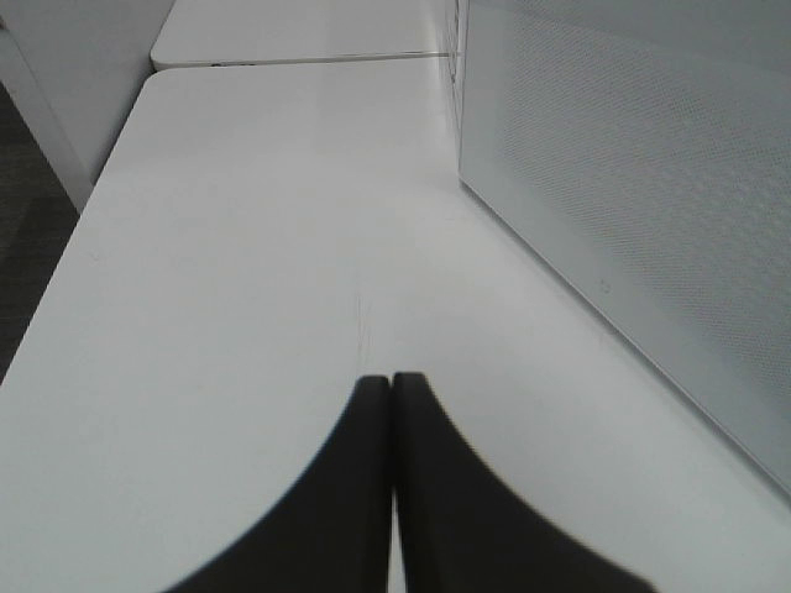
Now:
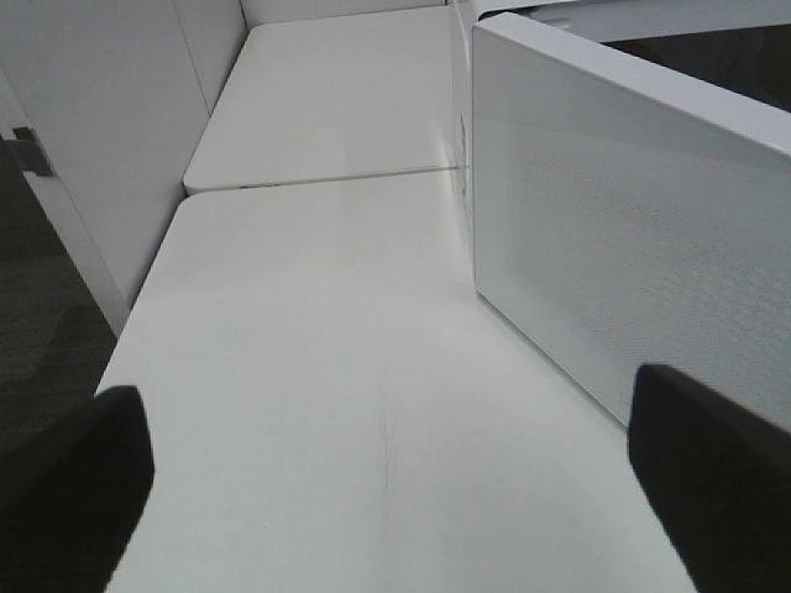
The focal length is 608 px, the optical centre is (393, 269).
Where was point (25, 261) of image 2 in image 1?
out of view
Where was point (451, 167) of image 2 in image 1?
[441, 53]
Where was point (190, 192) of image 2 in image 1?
[158, 67]
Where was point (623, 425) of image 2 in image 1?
[600, 318]
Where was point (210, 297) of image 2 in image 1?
[179, 177]
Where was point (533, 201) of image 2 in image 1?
[528, 77]
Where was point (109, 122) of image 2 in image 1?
out of view
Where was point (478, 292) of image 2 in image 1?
[462, 182]
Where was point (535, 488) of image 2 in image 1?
[507, 374]
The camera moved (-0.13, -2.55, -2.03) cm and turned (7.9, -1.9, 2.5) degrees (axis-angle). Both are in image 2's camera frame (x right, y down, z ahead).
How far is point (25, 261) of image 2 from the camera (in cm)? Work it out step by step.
Match in image 1: out of view, so can't triangulate
Estimated depth ~ 189.5 cm
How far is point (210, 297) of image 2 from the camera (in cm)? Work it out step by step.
Match in image 1: (179, 177)
Lens distortion: small
Corrected for the turn = (179, 177) rotated by (-7.9, 1.9, -2.5) degrees = (202, 271)
Disparity in y = 271 - 297 = -26 px
Pixels from centre = 271 - 269 = 2 px
Depth = (focal length * move down - pixels from centre * move ahead) / disparity = (608 * (-2.55) - 2 * (-2.03)) / (-26) = (-1550.4 - (-4.06)) / (-26) = -1546.34 / (-26) = 59.5 cm
